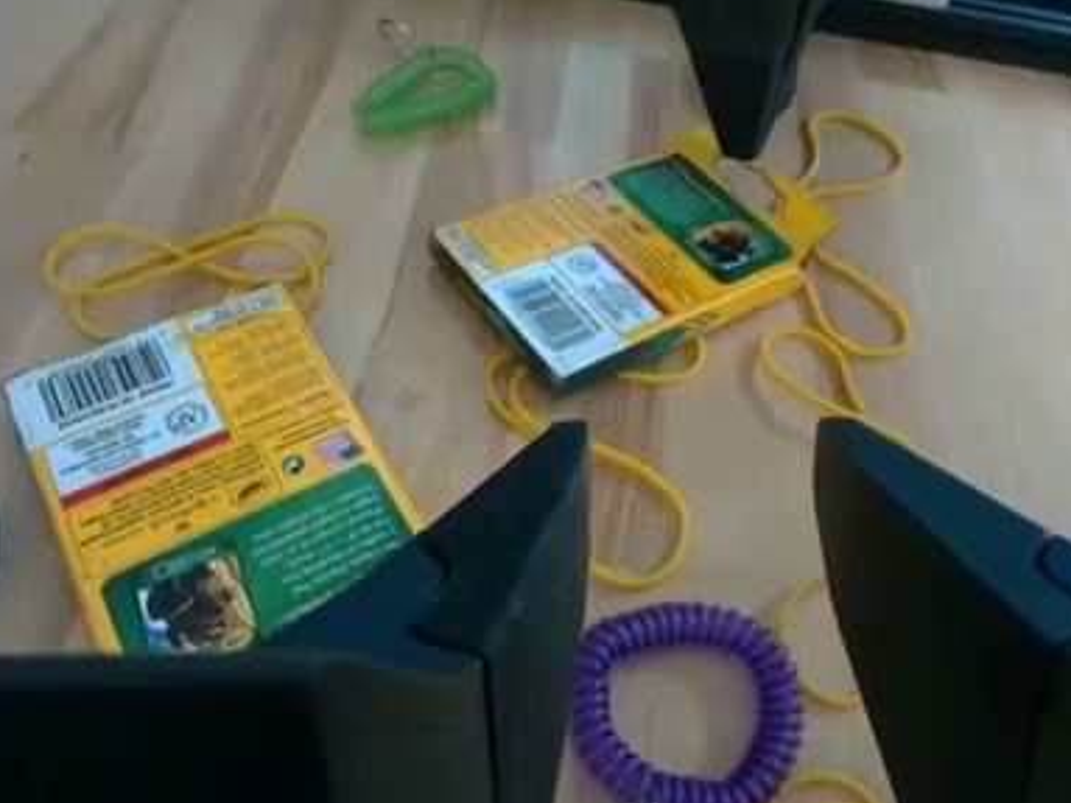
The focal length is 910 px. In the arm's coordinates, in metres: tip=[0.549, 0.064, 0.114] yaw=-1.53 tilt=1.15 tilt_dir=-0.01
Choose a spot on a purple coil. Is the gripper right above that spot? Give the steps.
Purple coil: at (683, 686)
Spot straight below the gripper: (621, 788)
Error right in the picture ≈ 0.014 m
Error up in the picture ≈ 0.024 m
Picture right, in the arm's axes = (cos(yaw), sin(yaw)) = (cos(-1.53), sin(-1.53)) = (0.041, -0.999)
Picture up, in the arm's axes = (-sin(yaw), cos(yaw)) = (0.999, 0.041)
Move = error right · picture right + error up · picture up = 0.014 · (0.041, -0.999) + 0.024 · (0.999, 0.041) = (0.025, -0.013) m
Goal = tip + move = (0.549, 0.064) + (0.025, -0.013) = (0.574, 0.051) m
Distance to move = √(0.025² + (-0.013)²) = 0.028 m
Lined up (within 0.02 m)? 0.028 ≥ 0.02, so no
